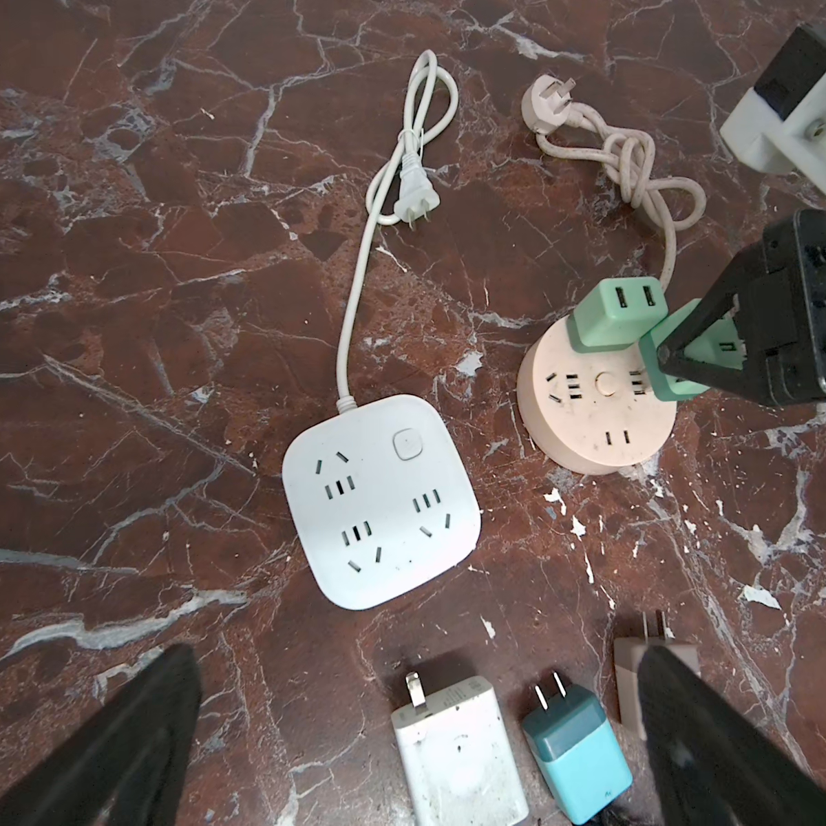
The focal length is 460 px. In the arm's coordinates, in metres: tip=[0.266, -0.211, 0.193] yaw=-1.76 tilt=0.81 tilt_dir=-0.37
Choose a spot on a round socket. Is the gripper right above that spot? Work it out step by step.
Round socket: pixel (589, 429)
Where the gripper would land: (362, 615)
Offset right in the image ~ 0.136 m
Offset up in the image ~ 0.100 m
Image right, in the arm's axes = (cos(yaw), sin(yaw)) = (cos(-1.76), sin(-1.76)) = (-0.188, -0.982)
Image up, in the arm's axes = (-sin(yaw), cos(yaw)) = (0.982, -0.188)
Move = offset right * image right + offset up * image up = 0.136 * (-0.188, -0.982) + 0.100 * (0.982, -0.188) = (0.073, -0.152) m
Goal = tip + move = (0.266, -0.211) + (0.073, -0.152) = (0.339, -0.363) m
Length of the move = sqrt(0.073**2 + (-0.152)**2) = 0.169 m
Lined up (within 0.02 m)? 0.169 >= 0.02, so no
